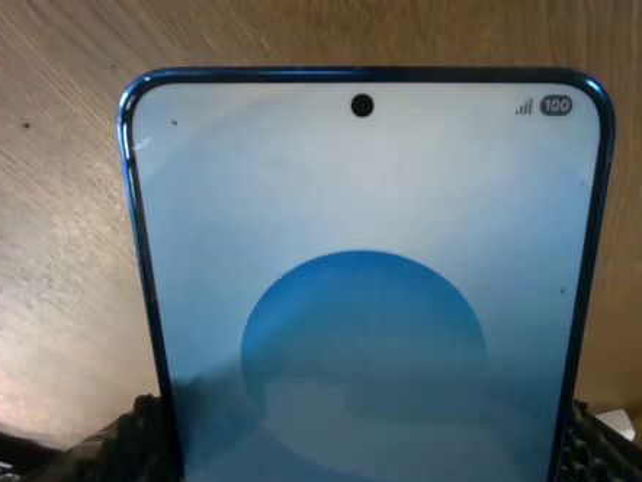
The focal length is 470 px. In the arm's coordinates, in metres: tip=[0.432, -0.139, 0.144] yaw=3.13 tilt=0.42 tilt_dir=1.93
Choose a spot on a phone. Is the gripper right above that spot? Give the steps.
Phone: at (366, 202)
Where the gripper would land: (370, 429)
Gap right in the picture ~ 0.003 m
Gap up in the picture ~ 0.043 m
Picture right, in the arm's axes = (cos(yaw), sin(yaw)) = (cos(3.13), sin(3.13)) = (-1.000, 0.012)
Picture up, in the arm's axes = (-sin(yaw), cos(yaw)) = (-0.012, -1.000)
Move = gap right * picture right + gap up * picture up = 0.003 * (-1.000, 0.012) + 0.043 * (-0.012, -1.000) = (-0.004, -0.043) m
Goal = tip + move = (0.432, -0.139) + (-0.004, -0.043) = (0.428, -0.182) m
Length of the move = sqrt((-0.004)**2 + (-0.043)**2) = 0.043 m
Lined up (within 0.02 m)? 0.043 >= 0.02, so no
